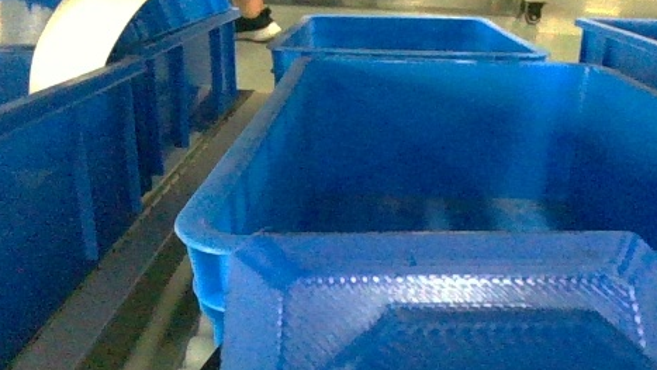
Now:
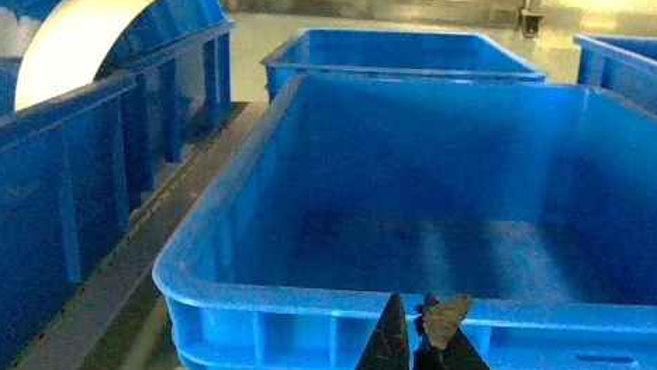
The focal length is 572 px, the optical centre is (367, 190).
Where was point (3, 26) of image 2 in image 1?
[15, 14]
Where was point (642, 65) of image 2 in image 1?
[641, 44]
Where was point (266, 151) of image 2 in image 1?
[275, 126]
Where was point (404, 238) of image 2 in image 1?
[409, 216]
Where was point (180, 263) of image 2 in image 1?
[201, 219]
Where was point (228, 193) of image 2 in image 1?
[241, 161]
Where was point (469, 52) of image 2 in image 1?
[471, 35]
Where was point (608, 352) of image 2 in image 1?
hidden
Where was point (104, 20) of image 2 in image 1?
[114, 6]
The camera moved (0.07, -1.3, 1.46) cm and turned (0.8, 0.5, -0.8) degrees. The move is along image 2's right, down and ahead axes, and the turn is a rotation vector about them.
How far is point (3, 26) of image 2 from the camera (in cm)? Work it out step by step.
Same point in image 1: (15, 14)
Lens distortion: small
Without the rotation = (15, 14) rotated by (-0.8, -0.5, 0.8) degrees = (12, 17)
Parallax in x = 12 - 3 = 9 px, too small to triangulate
Depth ~ 59.2 cm
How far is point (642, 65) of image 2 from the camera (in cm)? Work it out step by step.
Same point in image 1: (641, 44)
Lens distortion: small
Without the rotation = (641, 44) rotated by (-0.8, -0.5, 0.8) degrees = (636, 57)
Parallax in y = 57 - 65 = -8 px, too small to triangulate
Depth ~ 74.8 cm
